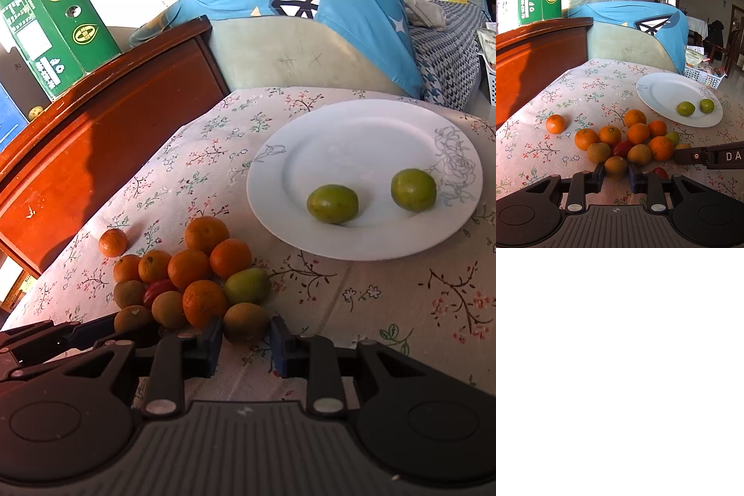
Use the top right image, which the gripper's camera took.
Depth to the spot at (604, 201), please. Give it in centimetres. 13.7 centimetres.
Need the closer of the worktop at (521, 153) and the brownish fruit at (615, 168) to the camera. The brownish fruit.
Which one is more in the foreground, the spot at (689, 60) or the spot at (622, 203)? The spot at (622, 203).
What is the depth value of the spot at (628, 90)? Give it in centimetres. 30.9 centimetres.
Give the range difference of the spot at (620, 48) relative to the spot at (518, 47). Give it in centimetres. 20.8 centimetres.
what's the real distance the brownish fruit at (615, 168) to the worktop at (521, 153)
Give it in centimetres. 14.8 centimetres.
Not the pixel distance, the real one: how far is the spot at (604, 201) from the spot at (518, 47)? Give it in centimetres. 31.2 centimetres.
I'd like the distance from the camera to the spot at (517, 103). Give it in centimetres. 25.3 centimetres.
